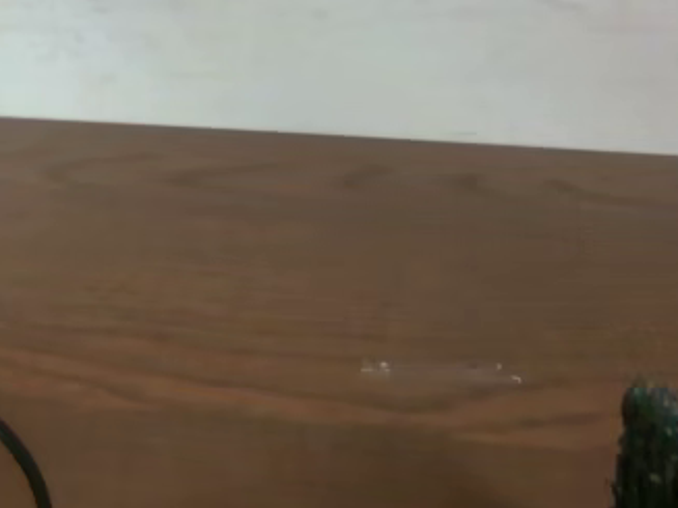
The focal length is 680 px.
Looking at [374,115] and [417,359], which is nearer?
[417,359]

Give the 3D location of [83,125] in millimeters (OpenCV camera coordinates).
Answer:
(-240, -121, 607)

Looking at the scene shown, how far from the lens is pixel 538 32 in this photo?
56.6 centimetres

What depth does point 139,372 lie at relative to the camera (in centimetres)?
34.7

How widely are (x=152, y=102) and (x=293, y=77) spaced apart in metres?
0.133

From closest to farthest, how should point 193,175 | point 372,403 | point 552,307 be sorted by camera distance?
point 372,403 < point 552,307 < point 193,175

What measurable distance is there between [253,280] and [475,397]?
0.151 metres

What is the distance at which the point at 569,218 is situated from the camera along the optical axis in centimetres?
50.9

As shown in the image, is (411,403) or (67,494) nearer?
(67,494)

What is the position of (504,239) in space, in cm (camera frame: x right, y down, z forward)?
(11.3, -1.1, 47.8)

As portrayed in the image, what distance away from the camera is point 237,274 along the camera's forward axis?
0.425 meters

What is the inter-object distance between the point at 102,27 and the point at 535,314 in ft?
1.401

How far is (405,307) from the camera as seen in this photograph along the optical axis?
0.407 meters

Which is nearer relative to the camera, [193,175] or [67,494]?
[67,494]

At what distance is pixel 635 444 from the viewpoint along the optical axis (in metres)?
0.094

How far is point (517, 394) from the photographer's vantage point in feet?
1.157

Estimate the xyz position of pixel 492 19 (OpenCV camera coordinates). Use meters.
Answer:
(0.125, -0.194, 0.561)

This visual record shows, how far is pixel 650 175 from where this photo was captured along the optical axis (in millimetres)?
577

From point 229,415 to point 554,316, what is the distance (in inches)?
7.93

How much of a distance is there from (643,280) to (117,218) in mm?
356

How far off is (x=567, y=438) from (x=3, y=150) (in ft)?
1.600

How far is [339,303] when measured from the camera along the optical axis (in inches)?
15.95

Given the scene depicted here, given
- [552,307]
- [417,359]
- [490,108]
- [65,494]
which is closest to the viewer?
[65,494]
